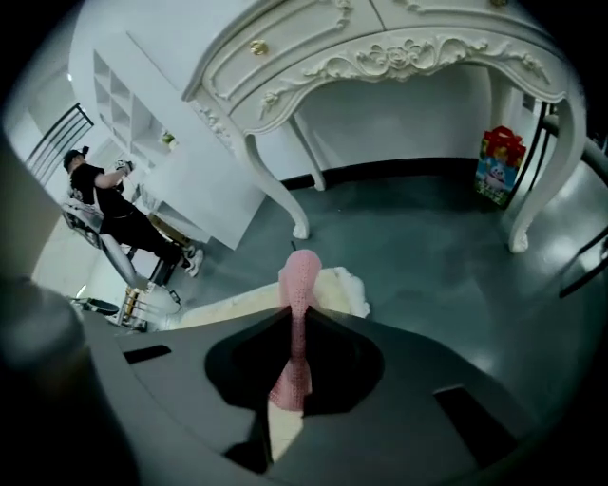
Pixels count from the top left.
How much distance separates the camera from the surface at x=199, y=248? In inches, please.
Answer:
About 56.8 inches
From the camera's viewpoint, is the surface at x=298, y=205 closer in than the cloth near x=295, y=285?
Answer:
No
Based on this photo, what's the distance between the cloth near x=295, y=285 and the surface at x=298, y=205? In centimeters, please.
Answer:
About 55.7 centimeters
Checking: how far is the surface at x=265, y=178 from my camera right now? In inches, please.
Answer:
About 18.7 inches
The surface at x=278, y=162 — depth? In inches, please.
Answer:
About 36.2 inches
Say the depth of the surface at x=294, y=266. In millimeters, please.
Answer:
About 109 millimeters
